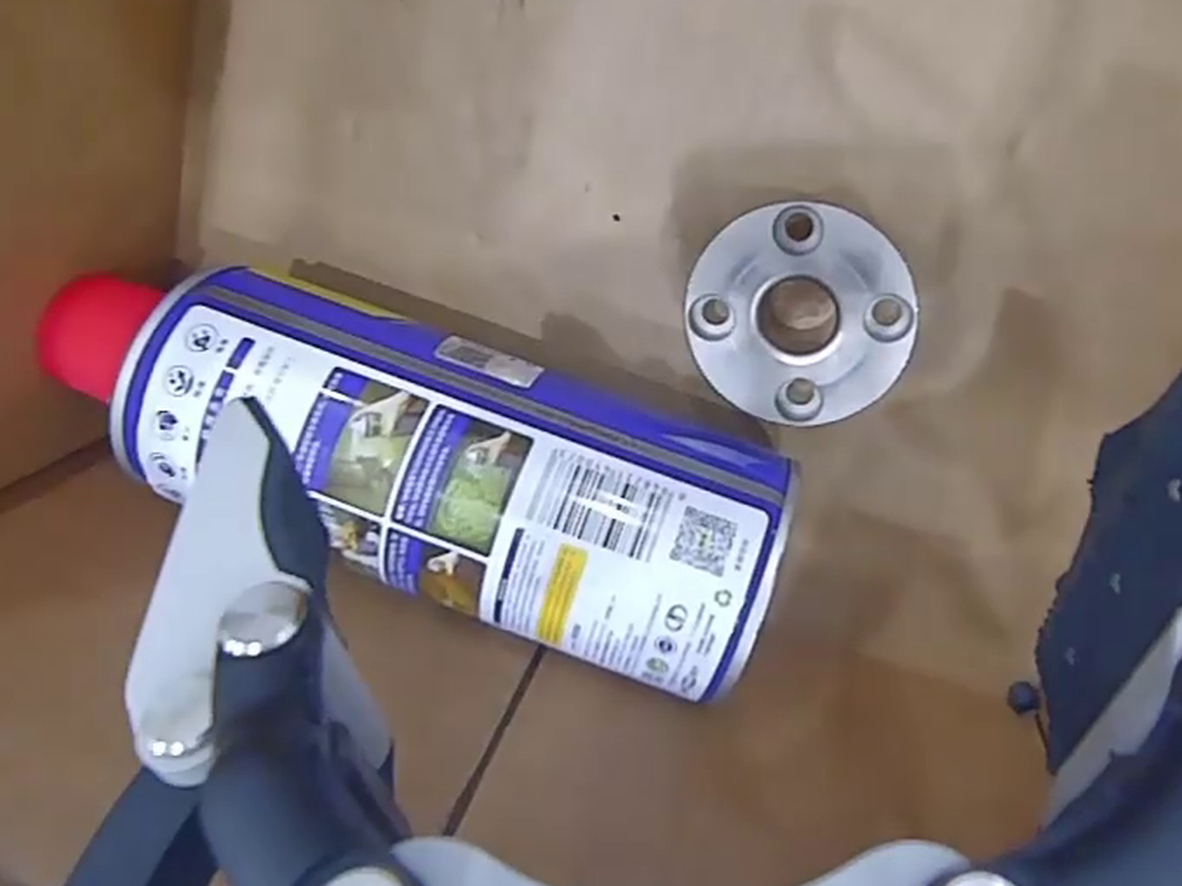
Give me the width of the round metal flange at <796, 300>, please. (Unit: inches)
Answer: ~2.2 inches
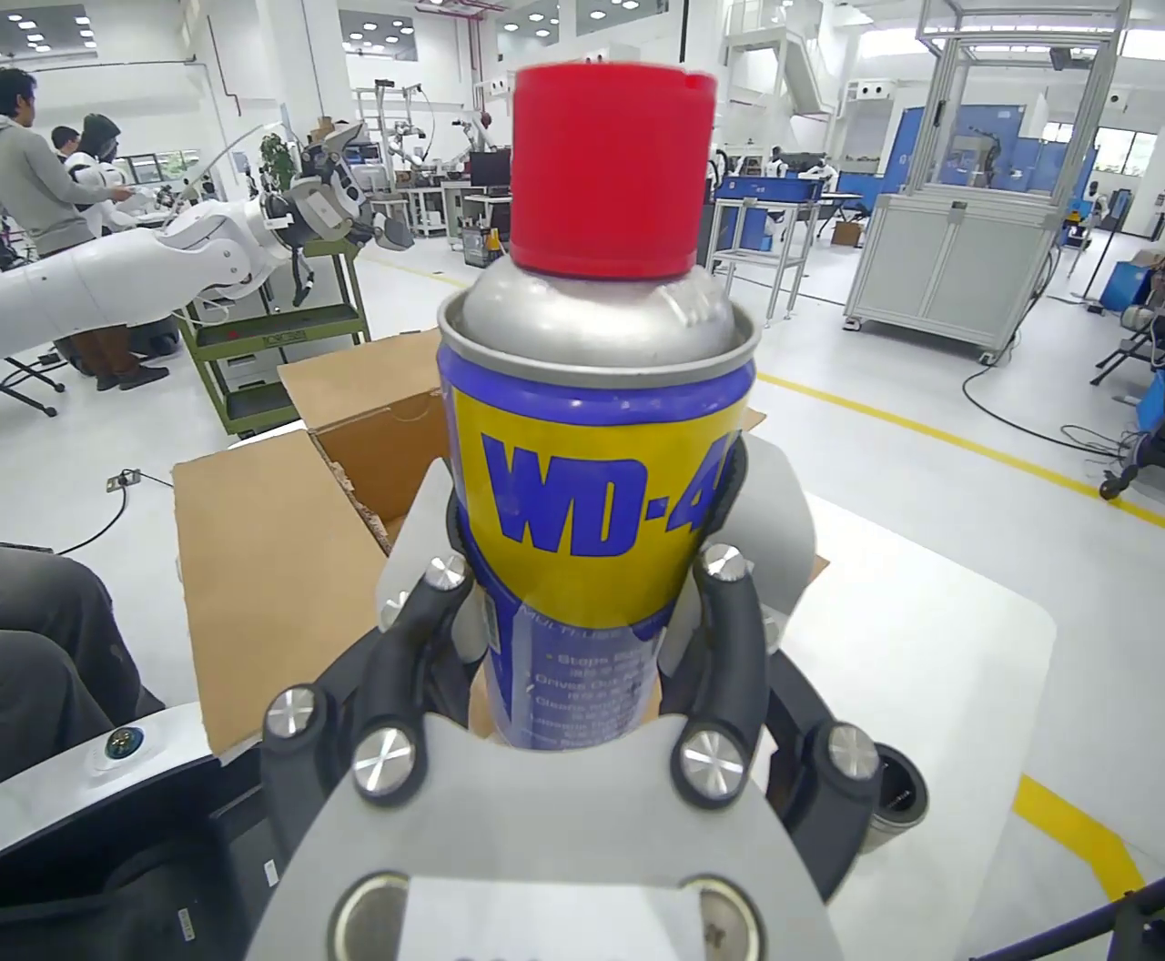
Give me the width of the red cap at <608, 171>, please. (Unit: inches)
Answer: ~1.2 inches
